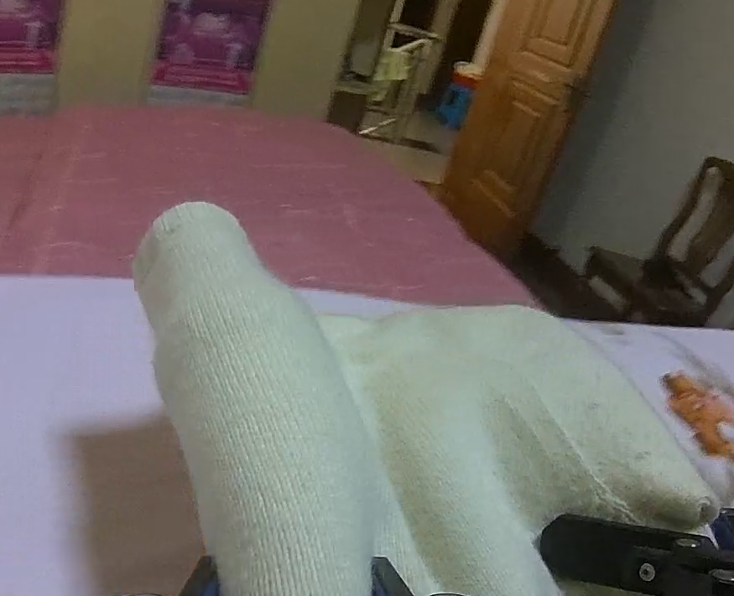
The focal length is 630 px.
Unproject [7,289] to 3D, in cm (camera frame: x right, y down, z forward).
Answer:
(-23.2, -1.4, 36.3)

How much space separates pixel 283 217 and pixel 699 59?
219.0 centimetres

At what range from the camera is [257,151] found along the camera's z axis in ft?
5.304

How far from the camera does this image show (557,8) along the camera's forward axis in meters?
2.846

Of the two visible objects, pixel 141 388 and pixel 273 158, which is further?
pixel 273 158

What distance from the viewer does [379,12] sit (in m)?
2.770

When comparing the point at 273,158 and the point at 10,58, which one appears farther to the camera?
the point at 10,58

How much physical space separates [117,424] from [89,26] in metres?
2.136

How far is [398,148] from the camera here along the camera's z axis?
4480 millimetres

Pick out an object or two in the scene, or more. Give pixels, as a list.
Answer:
- sock (286, 446)

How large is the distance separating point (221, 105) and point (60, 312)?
7.108ft

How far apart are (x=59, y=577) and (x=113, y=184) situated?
1111 mm

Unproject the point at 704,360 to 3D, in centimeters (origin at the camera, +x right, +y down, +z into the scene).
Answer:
(39.6, 5.3, 65.8)

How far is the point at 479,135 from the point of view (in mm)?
3479

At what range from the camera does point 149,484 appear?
277 mm

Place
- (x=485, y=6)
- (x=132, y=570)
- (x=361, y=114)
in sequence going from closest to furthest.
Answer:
1. (x=132, y=570)
2. (x=361, y=114)
3. (x=485, y=6)

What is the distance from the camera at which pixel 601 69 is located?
2880mm

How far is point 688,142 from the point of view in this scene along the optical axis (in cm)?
245.3
